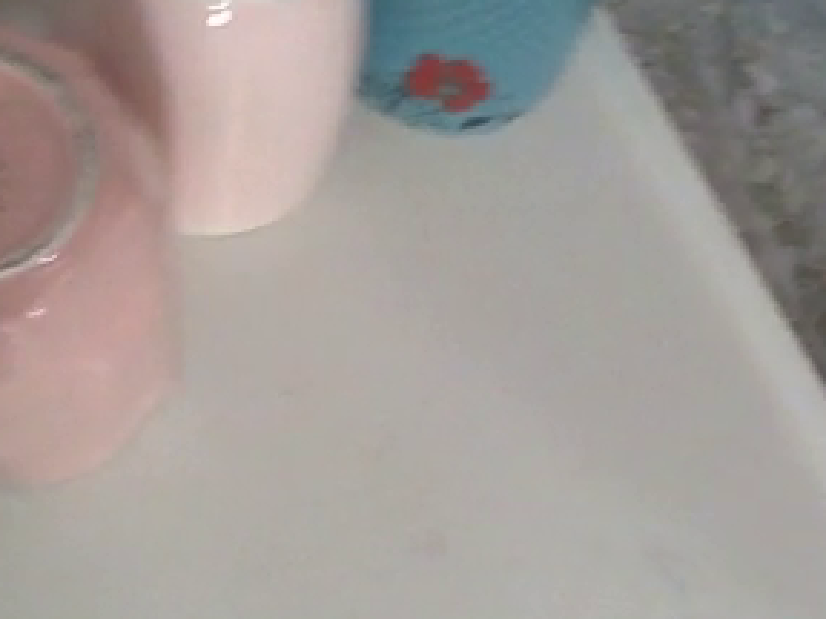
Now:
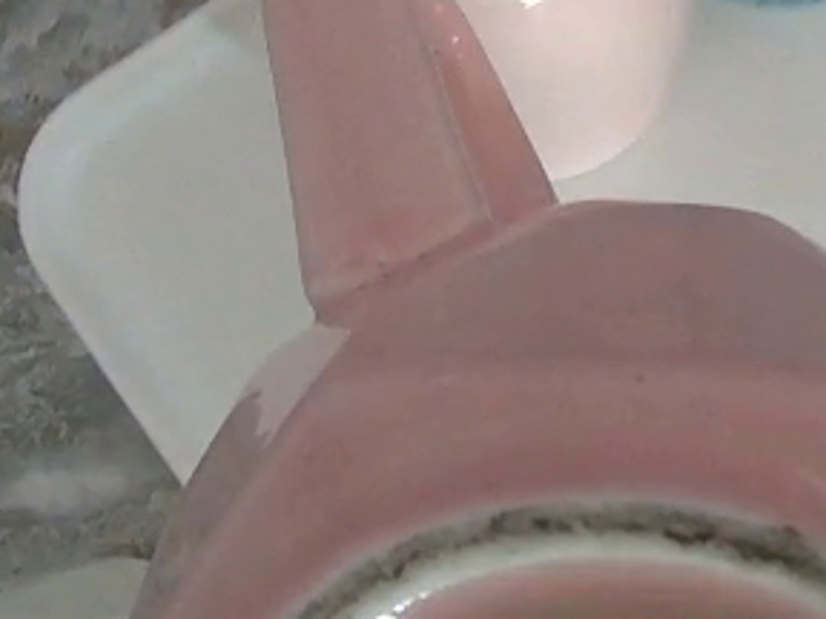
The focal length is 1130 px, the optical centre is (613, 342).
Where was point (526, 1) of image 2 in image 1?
[212, 8]
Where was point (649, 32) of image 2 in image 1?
[313, 81]
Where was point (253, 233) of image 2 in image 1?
out of view
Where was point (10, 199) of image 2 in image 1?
out of view
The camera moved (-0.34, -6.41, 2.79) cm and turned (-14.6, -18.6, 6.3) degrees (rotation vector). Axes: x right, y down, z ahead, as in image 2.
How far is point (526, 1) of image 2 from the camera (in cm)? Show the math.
Match in image 1: (212, 8)
Lens distortion: small
Without the rotation = (212, 8) rotated by (14.6, 18.6, -6.3) degrees = (523, -274)
Disparity in y = -274 - 1 = -275 px
Pixels from centre = -274 - 342 = -616 px
Depth = (focal length * move down - pixels from centre * move ahead) / disparity = (1130 * (-6.41) - (-616) * 2.79) / (-275) = (-7243.3 - (-1718.64)) / (-275) = -5524.66 / (-275) = 20.1 cm
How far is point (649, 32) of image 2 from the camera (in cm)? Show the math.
Match in image 1: (313, 81)
Lens distortion: small
Without the rotation = (313, 81) rotated by (14.6, 18.6, -6.3) degrees = (633, -216)
Disparity in y = -216 - 32 = -248 px
Pixels from centre = -216 - 342 = -558 px
Depth = (focal length * move down - pixels from centre * move ahead) / disparity = (1130 * (-6.41) - (-558) * 2.79) / (-248) = (-7243.3 - (-1556.82)) / (-248) = -5686.48 / (-248) = 22.9 cm
